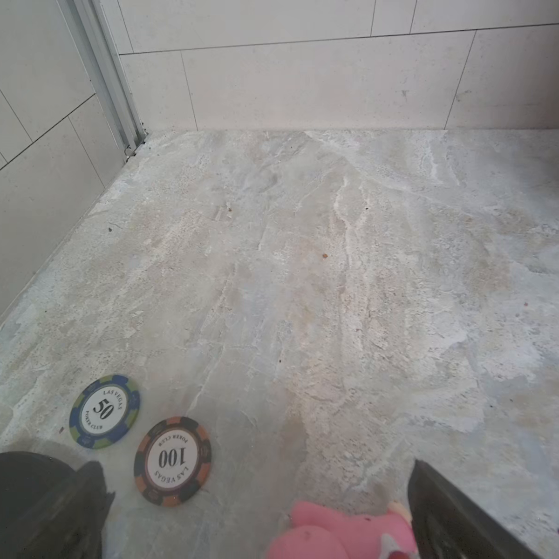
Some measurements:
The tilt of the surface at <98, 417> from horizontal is 1°.
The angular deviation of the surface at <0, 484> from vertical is 79°.
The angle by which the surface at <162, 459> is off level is 1°.
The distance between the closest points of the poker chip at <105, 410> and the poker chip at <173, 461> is 0.014 meters.
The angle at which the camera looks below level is 48°.
